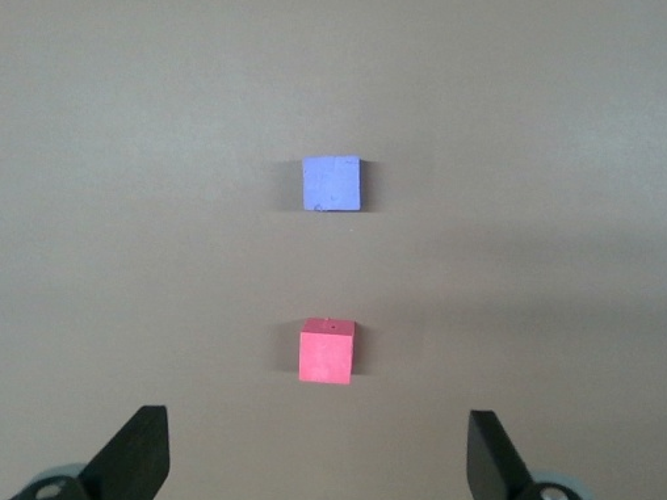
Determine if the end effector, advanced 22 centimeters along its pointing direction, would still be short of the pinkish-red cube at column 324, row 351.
Yes

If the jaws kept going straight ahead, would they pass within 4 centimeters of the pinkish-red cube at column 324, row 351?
No

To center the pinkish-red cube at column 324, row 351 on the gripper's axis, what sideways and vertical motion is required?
Left by 2.0 centimeters and down by 9.4 centimeters

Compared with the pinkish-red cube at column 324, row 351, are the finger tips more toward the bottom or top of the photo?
Bottom

